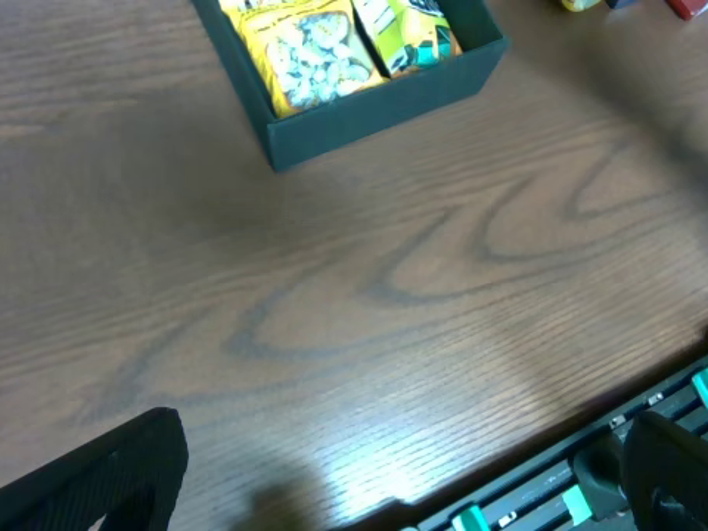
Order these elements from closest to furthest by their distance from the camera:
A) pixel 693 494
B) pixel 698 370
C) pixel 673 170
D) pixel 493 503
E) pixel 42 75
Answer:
1. pixel 693 494
2. pixel 493 503
3. pixel 698 370
4. pixel 42 75
5. pixel 673 170

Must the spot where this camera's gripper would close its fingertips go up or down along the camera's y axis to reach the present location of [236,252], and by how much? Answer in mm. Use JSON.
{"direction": "up", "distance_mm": 44}

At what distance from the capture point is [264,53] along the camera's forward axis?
394 mm

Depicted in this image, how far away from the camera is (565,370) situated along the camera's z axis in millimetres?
392

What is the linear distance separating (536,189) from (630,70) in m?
0.18

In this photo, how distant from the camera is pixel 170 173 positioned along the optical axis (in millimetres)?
399

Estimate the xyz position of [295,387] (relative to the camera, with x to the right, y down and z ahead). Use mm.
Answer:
(-44, 93, 373)

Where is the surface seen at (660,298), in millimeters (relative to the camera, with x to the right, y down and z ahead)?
(281, 31, 414)

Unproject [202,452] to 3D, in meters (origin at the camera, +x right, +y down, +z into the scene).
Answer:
(-0.109, 0.136, 0.359)

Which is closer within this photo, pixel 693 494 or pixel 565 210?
pixel 693 494

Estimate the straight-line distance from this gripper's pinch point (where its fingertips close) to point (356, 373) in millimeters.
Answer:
288

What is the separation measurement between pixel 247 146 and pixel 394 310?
183 mm

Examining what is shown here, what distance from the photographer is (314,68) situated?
39.3 cm

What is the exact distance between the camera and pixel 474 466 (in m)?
0.37

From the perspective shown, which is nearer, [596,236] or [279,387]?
[279,387]

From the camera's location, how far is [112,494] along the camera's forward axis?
0.253 feet

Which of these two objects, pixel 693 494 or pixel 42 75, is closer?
pixel 693 494

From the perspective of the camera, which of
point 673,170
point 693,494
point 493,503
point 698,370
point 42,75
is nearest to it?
point 693,494

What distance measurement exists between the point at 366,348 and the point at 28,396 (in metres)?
0.24

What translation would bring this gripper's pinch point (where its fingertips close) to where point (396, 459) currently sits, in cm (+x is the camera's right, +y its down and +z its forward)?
(2.5, 11.6, 27.3)

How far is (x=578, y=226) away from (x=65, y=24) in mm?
473

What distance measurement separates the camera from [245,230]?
39.5 cm

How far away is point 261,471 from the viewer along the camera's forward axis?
0.36m

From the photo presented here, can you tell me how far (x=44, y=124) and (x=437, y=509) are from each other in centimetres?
43.0

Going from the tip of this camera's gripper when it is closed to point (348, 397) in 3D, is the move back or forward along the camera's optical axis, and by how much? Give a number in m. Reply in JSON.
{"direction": "forward", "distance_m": 0.280}

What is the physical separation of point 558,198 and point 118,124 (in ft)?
1.25

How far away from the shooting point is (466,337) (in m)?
0.39
